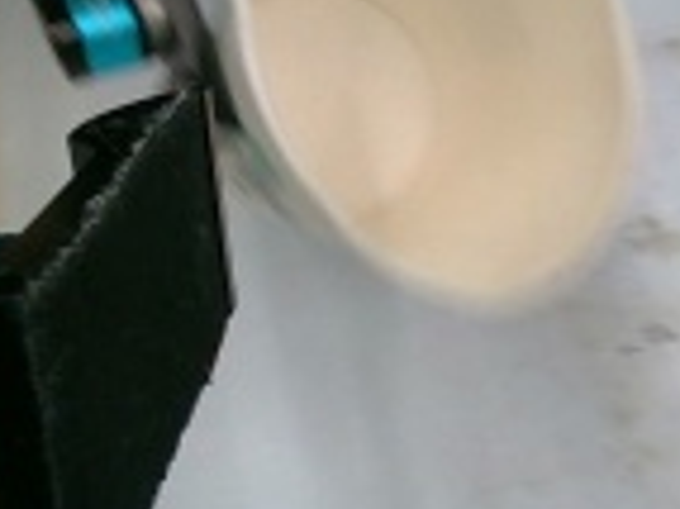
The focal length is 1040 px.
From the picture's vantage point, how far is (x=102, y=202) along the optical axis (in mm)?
87

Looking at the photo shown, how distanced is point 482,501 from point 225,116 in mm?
120

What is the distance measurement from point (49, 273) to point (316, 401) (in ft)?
0.622

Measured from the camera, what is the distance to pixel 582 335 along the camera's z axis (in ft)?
0.884

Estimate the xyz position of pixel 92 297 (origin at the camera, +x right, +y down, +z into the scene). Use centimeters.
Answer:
(-1.9, 0.3, 8.3)

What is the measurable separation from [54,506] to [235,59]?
101 millimetres

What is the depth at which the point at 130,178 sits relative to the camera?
0.091 meters

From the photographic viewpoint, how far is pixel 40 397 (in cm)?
7.6

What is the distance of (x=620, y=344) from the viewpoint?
0.268 metres

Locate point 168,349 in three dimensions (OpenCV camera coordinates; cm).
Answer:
(-1.5, 0.9, 9.9)

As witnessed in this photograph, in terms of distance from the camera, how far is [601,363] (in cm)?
26.5

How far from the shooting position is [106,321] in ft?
0.282

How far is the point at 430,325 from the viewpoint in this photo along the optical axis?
273 mm

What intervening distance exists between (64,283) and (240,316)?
199mm

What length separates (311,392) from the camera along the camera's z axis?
0.265 m

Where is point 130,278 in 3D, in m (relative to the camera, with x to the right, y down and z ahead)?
(-0.017, 0.002, 0.090)
